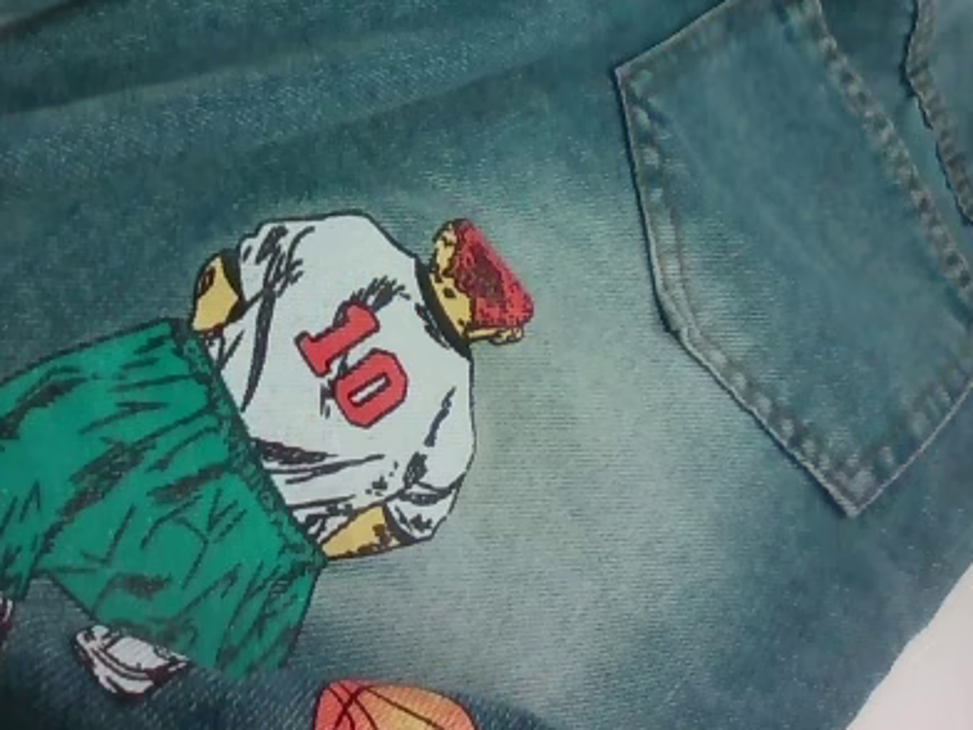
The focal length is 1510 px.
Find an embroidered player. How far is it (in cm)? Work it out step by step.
Location: (179, 468)
Endpoints: (121, 335), (295, 633)
Size in pixels = sqrt((295 - 121)**2 + (633 - 335)**2) = 345 px
Physical size ~ 5.2 cm
Depth = focal length * physical size / size in pixels = 1510 * 5.2 / 345 = 22.8 cm
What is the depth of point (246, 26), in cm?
26.0
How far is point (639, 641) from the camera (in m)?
0.276
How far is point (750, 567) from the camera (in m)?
0.307
